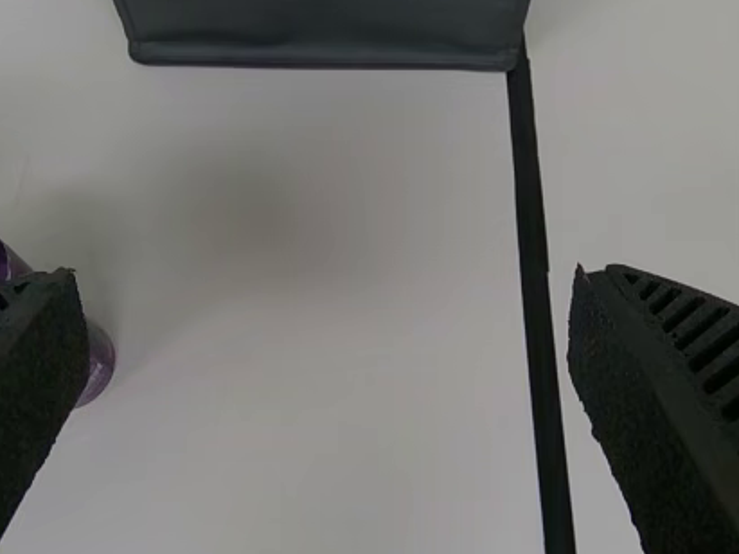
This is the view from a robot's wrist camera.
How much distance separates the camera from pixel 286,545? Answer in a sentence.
Along the camera's viewing axis, pixel 286,545 is 404 mm out.
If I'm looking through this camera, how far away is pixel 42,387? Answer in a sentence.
The depth of pixel 42,387 is 101 mm.
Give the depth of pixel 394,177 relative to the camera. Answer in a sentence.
In camera coordinates, pixel 394,177 has a depth of 494 mm.
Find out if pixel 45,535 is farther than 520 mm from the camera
no
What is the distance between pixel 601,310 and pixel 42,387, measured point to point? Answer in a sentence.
The direct distance between pixel 601,310 and pixel 42,387 works out to 81 mm.
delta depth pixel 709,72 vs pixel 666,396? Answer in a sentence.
Pixel 709,72 sits deeper in the scene than pixel 666,396, by 445 mm.
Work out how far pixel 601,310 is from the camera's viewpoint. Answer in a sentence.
From the viewpoint of this photo, pixel 601,310 is 103 mm away.
